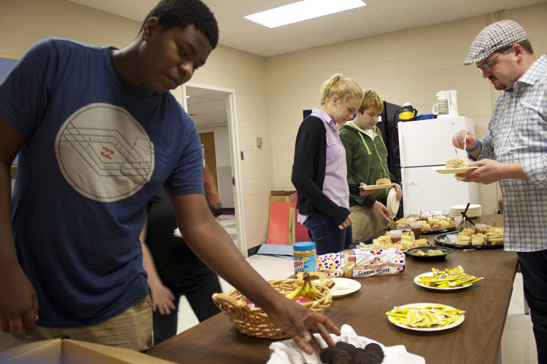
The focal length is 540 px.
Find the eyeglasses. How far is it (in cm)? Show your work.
Location: (488, 63)
Edge pixels: (480, 70), (510, 47)
Apparent span = sqrt((510 - 480)^2 + (70 - 47)^2) = 38 px
True span ≈ 15.7 cm
Depth = focal length * true span / apparent span = 540 * 15.7 / 38 = 223.1 cm
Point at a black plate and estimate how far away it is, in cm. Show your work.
Location: (444, 243)
Edge pixels: (435, 238), (502, 247)
Apparent span = sqrt((502 - 435)^2 + (247 - 238)^2) = 68 px
True span ≈ 32.6 cm
Depth = focal length * true span / apparent span = 540 * 32.6 / 68 = 258.9 cm
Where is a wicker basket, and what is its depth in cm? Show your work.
Location: (258, 317)
Edge pixels: (229, 317), (330, 290)
Apparent span = sqrt((330 - 229)^2 + (317 - 290)^2) = 105 px
True span ≈ 29.0 cm
Depth = focal length * true span / apparent span = 540 * 29.0 / 105 = 149.1 cm
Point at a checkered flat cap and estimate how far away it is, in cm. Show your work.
Location: (494, 40)
Edge pixels: (463, 61), (520, 25)
Apparent span = sqrt((520 - 463)^2 + (61 - 25)^2) = 67 px
True span ≈ 26.5 cm
Depth = focal length * true span / apparent span = 540 * 26.5 / 67 = 213.6 cm
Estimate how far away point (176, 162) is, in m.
1.503
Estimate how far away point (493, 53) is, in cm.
215.3
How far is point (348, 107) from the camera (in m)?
2.609
